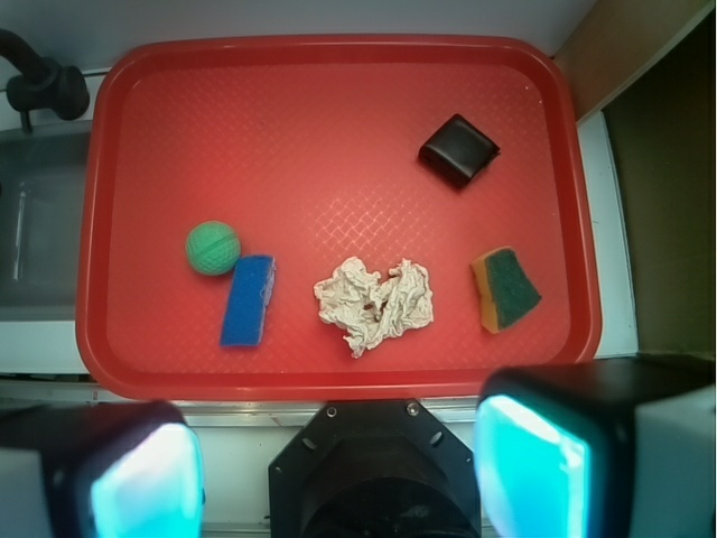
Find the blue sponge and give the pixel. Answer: (247, 299)
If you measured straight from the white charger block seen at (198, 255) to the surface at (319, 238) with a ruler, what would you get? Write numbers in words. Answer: Not found
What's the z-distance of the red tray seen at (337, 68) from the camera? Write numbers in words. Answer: Thirty-one centimetres
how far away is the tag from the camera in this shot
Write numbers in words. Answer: Not in the image
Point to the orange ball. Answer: Not in frame
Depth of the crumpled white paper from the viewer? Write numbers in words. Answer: Twenty-seven centimetres
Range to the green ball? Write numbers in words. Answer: Twenty-six centimetres
